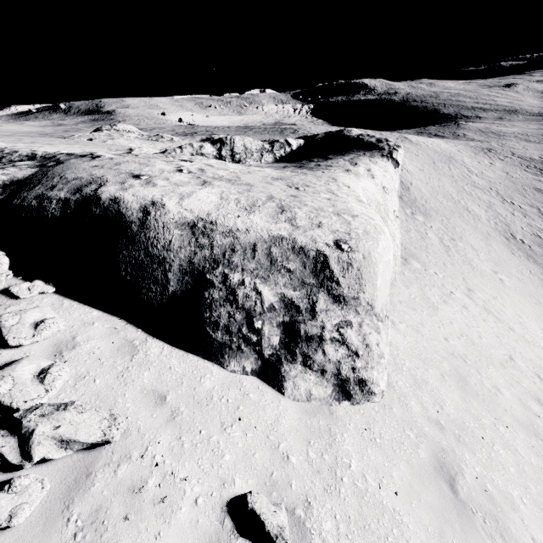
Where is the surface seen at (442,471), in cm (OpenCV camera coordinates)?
(331, 387, 526)

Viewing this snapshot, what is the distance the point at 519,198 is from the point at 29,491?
5696 cm

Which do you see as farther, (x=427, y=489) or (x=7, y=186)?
(x=7, y=186)

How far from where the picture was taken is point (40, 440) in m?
3.53

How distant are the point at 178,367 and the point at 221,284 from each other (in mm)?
1948

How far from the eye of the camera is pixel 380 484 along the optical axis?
461 cm

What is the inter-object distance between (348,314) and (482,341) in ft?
31.4

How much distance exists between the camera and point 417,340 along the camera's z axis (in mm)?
9789

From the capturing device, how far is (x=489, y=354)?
436 inches

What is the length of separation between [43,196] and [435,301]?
55.5ft

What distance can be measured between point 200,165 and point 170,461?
9.36 metres

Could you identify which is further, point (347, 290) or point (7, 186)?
point (7, 186)

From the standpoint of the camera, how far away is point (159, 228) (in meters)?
6.42

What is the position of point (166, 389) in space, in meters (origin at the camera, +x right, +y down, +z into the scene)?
(-1.94, 2.17, 5.02)

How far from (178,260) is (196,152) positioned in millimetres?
15157

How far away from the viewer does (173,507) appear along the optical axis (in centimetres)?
357

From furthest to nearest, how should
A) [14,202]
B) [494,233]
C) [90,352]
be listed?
[494,233]
[14,202]
[90,352]

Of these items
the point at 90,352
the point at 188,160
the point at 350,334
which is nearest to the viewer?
the point at 90,352

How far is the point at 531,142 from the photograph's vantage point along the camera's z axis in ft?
228

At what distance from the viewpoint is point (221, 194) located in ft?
24.8

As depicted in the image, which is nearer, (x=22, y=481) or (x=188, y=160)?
(x=22, y=481)

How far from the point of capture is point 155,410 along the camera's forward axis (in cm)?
462

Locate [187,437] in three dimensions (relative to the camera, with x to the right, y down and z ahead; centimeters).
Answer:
(-136, 268, 438)
